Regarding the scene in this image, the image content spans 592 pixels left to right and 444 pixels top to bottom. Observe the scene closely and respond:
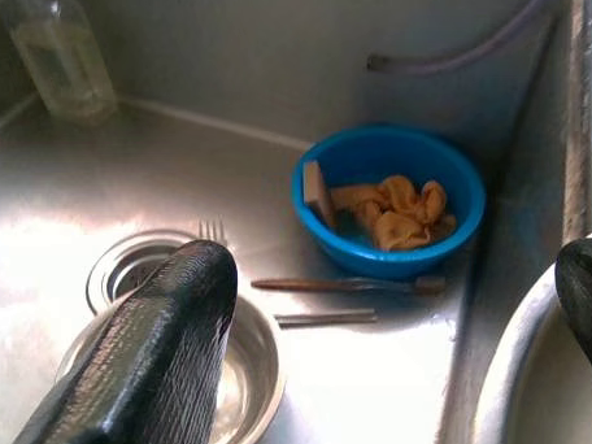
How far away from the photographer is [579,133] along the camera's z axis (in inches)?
8.19

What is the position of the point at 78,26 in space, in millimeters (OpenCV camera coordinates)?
(-209, -189, 522)

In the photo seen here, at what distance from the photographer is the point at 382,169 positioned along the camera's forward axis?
19.79 inches

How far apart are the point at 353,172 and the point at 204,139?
180 mm

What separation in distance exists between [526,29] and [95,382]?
1.314 feet

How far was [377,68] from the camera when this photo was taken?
46.1 centimetres

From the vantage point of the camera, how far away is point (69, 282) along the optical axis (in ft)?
1.515

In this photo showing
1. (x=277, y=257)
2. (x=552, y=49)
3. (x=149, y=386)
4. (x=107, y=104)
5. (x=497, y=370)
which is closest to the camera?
(x=149, y=386)

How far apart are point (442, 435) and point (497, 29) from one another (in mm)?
306

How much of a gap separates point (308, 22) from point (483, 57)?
155 mm

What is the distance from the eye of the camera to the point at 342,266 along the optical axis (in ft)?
1.501

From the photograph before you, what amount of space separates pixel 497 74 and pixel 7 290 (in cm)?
44.5

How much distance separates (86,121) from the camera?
1.950ft

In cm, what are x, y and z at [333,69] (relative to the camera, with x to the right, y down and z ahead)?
(3.5, -14.2, 48.5)

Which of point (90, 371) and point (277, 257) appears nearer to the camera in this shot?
point (90, 371)

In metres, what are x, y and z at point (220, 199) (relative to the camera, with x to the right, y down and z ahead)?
(-0.075, -0.022, 0.526)

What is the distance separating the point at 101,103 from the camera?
58.4cm

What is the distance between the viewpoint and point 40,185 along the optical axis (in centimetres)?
53.9

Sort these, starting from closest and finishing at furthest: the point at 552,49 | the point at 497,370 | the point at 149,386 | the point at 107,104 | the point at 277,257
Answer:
the point at 149,386 → the point at 497,370 → the point at 552,49 → the point at 277,257 → the point at 107,104

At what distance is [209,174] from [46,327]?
0.689 ft

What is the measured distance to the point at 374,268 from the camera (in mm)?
422

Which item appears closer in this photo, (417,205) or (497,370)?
(497,370)

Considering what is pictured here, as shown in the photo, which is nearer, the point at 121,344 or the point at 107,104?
the point at 121,344
